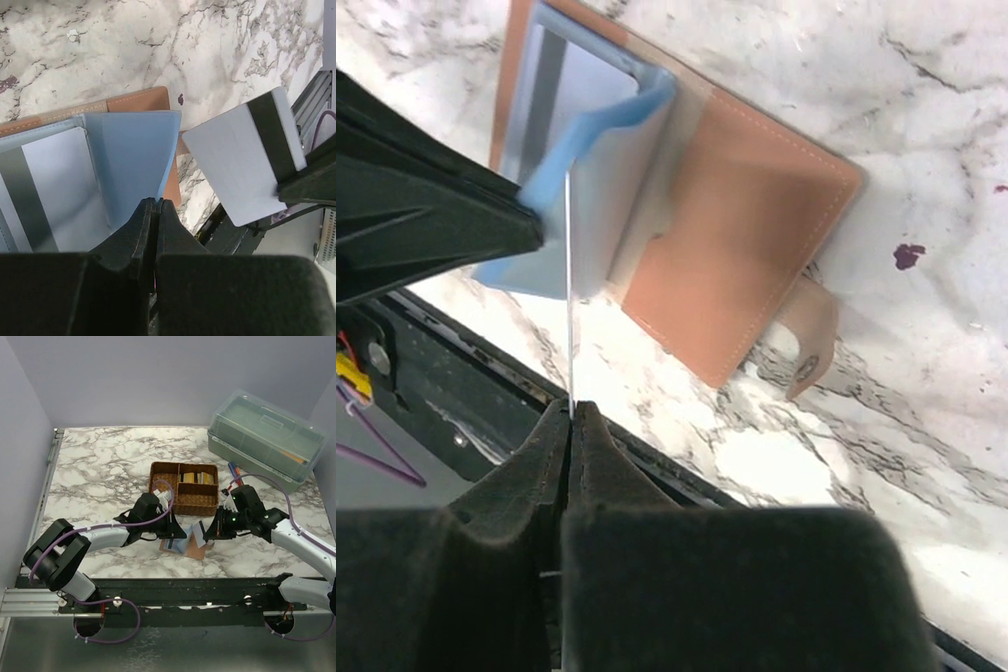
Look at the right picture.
fingertips to the small dark red stain seen at 909,255 along approach axis	50 mm
the small dark red stain seen at 909,255 L/R	Right
